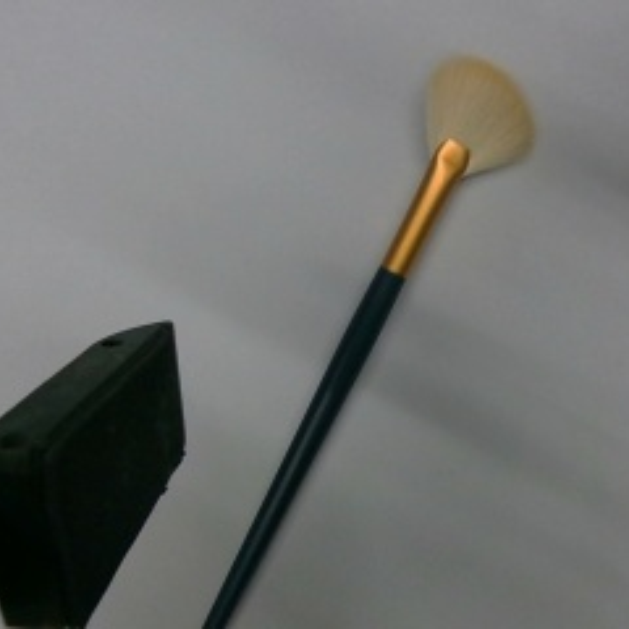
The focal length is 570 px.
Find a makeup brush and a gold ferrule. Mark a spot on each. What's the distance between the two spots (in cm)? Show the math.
Makeup brush: pixel (480, 116), depth ≈ 13.9 cm
Gold ferrule: pixel (449, 163), depth ≈ 14.0 cm
Difference in the image plane ≈ 1.4 cm
Depth difference = 14.0 − 13.9 = 0.1 cm
Distance = √(difference in the image plane² + depth difference²) = √(1.4² + 0.1²) = 1.4 cm
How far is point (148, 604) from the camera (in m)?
0.145
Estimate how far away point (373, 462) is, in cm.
14.3
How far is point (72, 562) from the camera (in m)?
0.063
